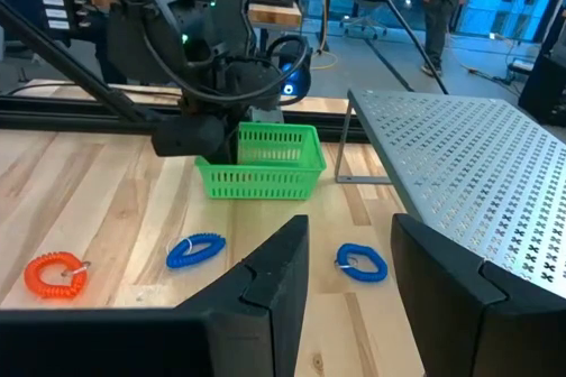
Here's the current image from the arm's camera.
(1) What two moves in the plane normal to the approach direction would put the TCP in line with the orange coil?
Solution: left: 9.8 inches, down: 5.8 inches
(2) Would lining up on the green tray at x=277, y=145 mean heading right? Answer yes or no.
Solution: no
(3) How far in the gripper's pointing direction does the orange coil lie beyond the fingertips?
Solution: 6.3 inches
